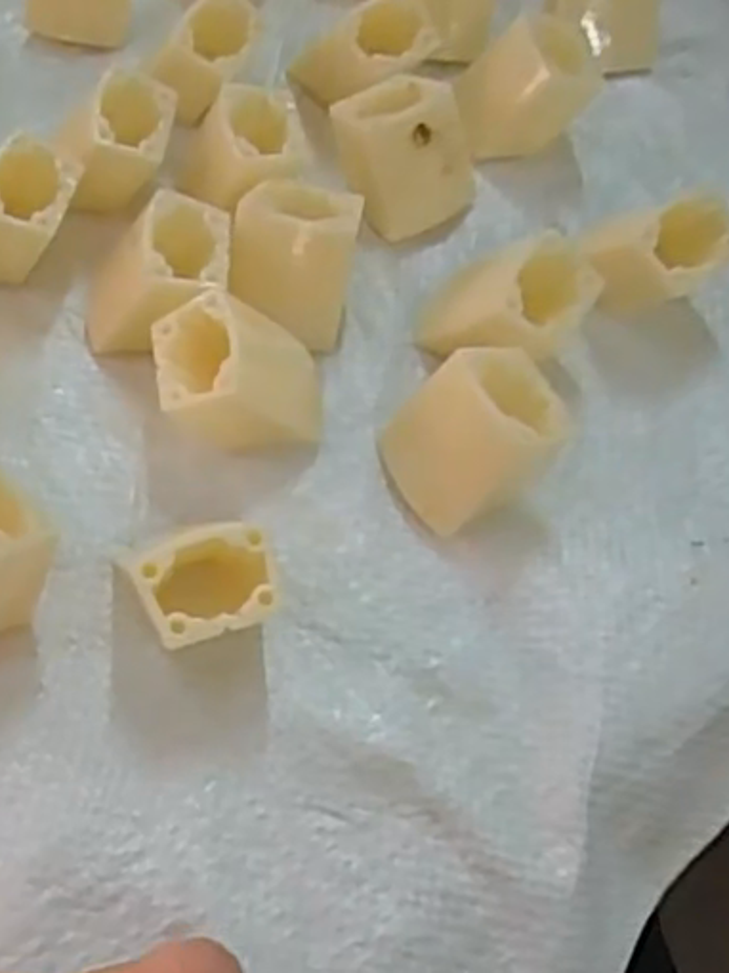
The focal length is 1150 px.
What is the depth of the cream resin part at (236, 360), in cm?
32.4
